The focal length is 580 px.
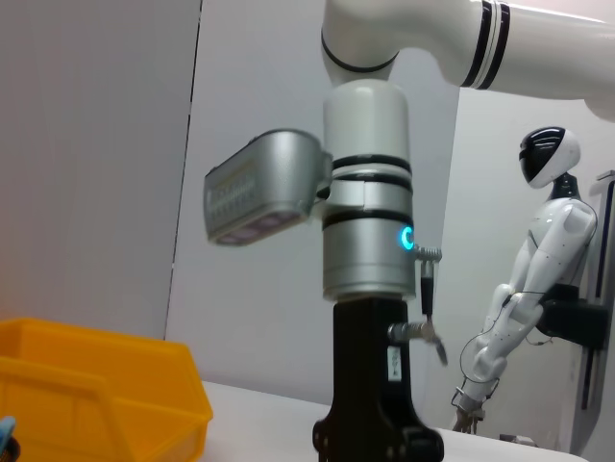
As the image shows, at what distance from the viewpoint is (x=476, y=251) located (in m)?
2.326

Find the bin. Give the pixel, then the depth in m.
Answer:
[97,395], 0.430 m

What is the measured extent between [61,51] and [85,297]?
28.0 centimetres

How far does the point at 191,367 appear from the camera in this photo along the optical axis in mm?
557

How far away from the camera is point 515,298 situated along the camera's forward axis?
1.799 metres

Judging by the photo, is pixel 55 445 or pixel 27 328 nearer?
pixel 55 445

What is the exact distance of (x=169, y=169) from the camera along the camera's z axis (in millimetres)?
868

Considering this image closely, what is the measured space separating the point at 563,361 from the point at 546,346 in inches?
3.07

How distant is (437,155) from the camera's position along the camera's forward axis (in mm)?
833

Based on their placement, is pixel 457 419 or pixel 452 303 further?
pixel 452 303

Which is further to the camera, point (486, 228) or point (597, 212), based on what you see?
point (486, 228)

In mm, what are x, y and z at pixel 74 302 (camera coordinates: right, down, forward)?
(-262, 79, 681)

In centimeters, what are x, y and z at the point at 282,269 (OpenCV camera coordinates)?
(-2.9, 5.2, 87.2)

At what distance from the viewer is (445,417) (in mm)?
2279

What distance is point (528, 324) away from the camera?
5.843 ft

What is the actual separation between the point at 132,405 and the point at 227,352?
33.1cm

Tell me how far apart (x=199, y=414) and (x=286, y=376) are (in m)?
0.325

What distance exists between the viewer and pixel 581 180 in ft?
7.262
